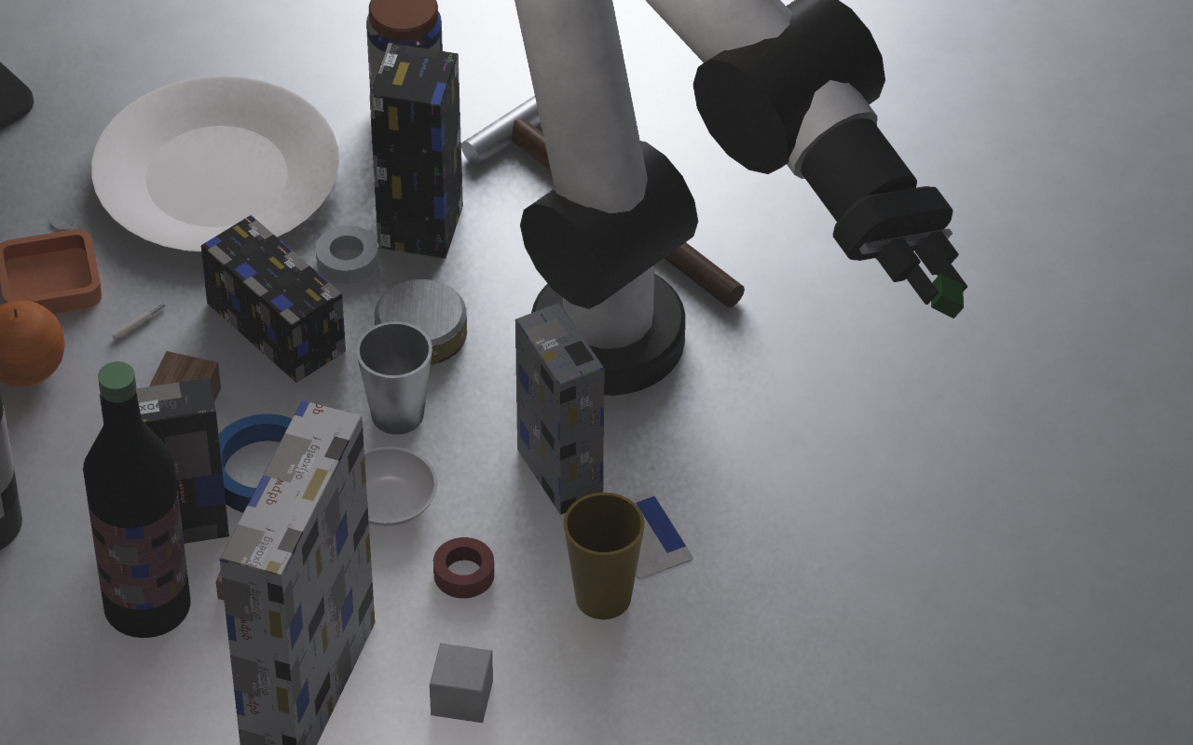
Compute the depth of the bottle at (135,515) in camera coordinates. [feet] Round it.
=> 11
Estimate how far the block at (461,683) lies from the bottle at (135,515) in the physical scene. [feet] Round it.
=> 1
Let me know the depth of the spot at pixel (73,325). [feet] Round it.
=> 12
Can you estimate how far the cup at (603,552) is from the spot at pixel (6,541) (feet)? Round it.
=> 2
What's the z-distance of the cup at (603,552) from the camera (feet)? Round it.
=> 11
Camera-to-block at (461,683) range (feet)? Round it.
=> 11
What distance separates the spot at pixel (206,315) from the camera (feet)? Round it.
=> 12
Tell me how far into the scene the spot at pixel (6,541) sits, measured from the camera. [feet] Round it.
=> 11
